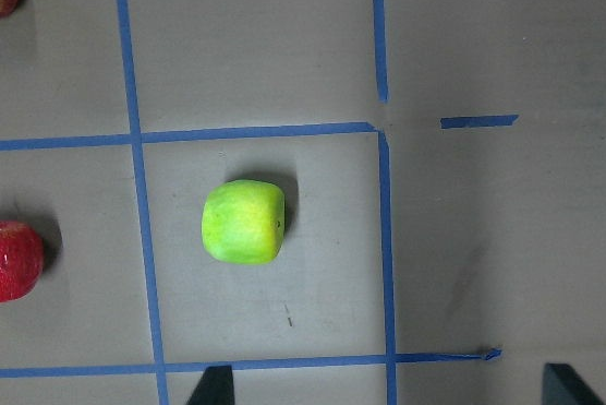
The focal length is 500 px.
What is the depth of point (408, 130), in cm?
48.6
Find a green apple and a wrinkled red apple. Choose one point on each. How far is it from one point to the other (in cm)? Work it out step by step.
Green apple: pixel (244, 222), depth ≈ 43.2 cm
Wrinkled red apple: pixel (16, 261), depth ≈ 45.8 cm
Gap across the image ≈ 21.7 cm
Depth gap = 45.8 - 43.2 = 2.6 cm
Straight-line distance = √(gap across the image² + depth gap²) = √(21.7² + 2.6²) = 21.9 cm
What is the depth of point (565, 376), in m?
0.134
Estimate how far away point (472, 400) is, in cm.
52.8
